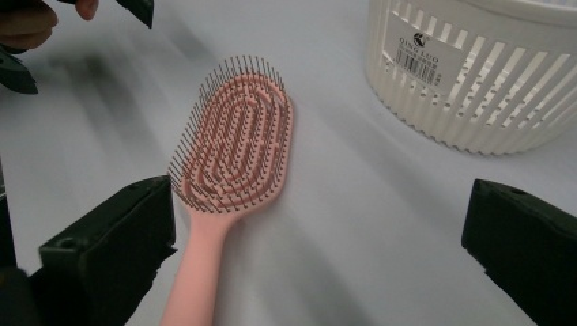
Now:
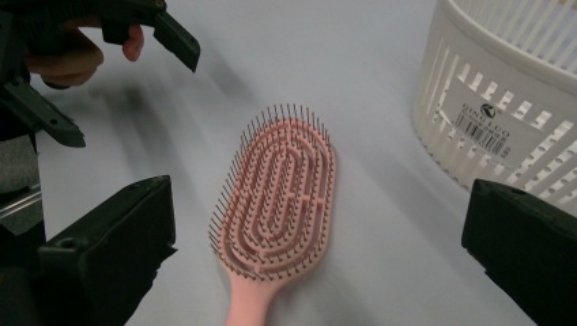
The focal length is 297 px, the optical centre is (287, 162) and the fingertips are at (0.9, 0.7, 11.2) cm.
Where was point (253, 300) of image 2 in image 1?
[210, 230]
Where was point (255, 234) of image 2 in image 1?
[214, 176]
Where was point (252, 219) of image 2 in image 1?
[212, 163]
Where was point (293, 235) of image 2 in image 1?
[250, 175]
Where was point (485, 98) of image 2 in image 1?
[416, 27]
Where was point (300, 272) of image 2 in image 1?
[256, 204]
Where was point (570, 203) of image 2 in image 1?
[492, 129]
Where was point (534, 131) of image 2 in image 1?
[456, 51]
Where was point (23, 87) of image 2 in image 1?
out of view
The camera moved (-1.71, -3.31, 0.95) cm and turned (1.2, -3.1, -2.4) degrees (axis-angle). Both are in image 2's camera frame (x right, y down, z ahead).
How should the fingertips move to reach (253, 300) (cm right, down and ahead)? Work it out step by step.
Match in image 1: (210, 230)
Lens distortion: small
Without the rotation = (210, 230) rotated by (-1.2, 3.1, 2.4) degrees = (224, 233)
Shift in y = 233 - 300 = -67 px
Pixels from centre = 233 - 162 = 71 px
Depth = (focal length * move down - pixels from centre * move ahead) / shift = (297 * (-3.31) - 71 * 0.95) / (-67) = (-983.07 - 67.45) / (-67) = -1050.52 / (-67) = 15.7 cm
Right of the camera = (x - centre x) * depth / focal length = (253 - 287) * 15.7 / 297 = -1.8 cm
Down from the camera = (y - centre y) * depth / focal length = (300 - 162) * 15.7 / 297 = 7.3 cm
From the fingertips = (right, down, depth) - fingertips = (-1.8, 7.3, 15.7) - (0.9, 0.7, 11.2) = (-2.7, 6.6, 4.5) cm
Would closing now pinch that exact spot? no
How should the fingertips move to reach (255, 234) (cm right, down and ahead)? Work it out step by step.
Match in image 1: (214, 176)
Lens distortion: small
Without the rotation = (214, 176) rotated by (-1.2, 3.1, 2.4) degrees = (230, 179)
Shift in y = 179 - 234 = -55 px
Pixels from centre = 179 - 162 = 17 px
Depth = (focal length * move down - pixels from centre * move ahead) / shift = (297 * (-3.31) - 17 * 0.95) / (-55) = (-983.07 - 16.15) / (-55) = -999.22 / (-55) = 18.2 cm
Right of the camera = (x - centre x) * depth / focal length = (255 - 287) * 18.2 / 297 = -2.0 cm
Down from the camera = (y - centre y) * depth / focal length = (234 - 162) * 18.2 / 297 = 4.4 cm
From the fingertips = (right, down, depth) - fingertips = (-2.0, 4.4, 18.2) - (0.9, 0.7, 11.2) = (-2.9, 3.7, 7.0) cm
Would closing now pinch that exact spot? no
